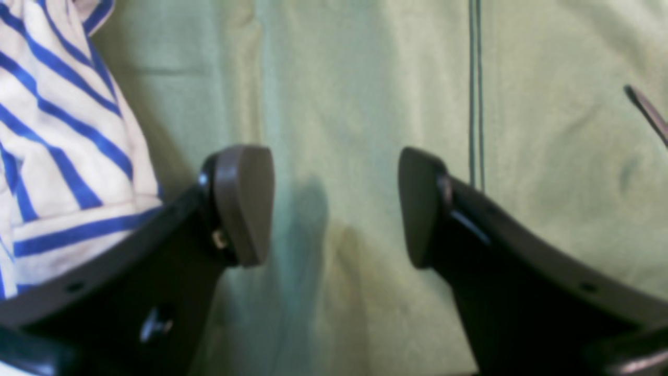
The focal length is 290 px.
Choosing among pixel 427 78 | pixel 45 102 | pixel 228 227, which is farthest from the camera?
pixel 427 78

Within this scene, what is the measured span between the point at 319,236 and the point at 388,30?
0.130m

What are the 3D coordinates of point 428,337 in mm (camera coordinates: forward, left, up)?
(163, -54, -85)

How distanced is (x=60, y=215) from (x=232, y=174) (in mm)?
101

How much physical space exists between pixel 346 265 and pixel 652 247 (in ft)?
0.655

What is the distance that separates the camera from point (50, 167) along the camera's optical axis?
12.5 cm

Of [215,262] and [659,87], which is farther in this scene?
[659,87]

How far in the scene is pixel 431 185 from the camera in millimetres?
85

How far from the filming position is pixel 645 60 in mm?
192

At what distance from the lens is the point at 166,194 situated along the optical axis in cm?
15.4

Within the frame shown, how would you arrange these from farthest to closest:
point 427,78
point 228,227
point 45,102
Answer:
point 427,78, point 45,102, point 228,227

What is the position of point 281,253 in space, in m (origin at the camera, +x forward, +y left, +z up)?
(0.159, 0.029, -0.036)

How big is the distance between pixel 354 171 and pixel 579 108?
154 mm

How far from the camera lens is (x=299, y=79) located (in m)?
0.165

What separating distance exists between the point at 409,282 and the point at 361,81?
120 mm

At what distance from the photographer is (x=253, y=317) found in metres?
0.155

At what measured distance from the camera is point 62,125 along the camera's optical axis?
130 millimetres

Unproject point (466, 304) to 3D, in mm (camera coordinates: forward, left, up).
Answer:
(77, -36, -31)

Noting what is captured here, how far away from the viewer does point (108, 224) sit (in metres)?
0.123

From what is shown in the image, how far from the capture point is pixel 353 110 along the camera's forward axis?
167 mm

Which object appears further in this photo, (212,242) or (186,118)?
(186,118)

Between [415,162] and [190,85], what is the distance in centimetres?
13.3

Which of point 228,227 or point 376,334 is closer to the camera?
point 228,227
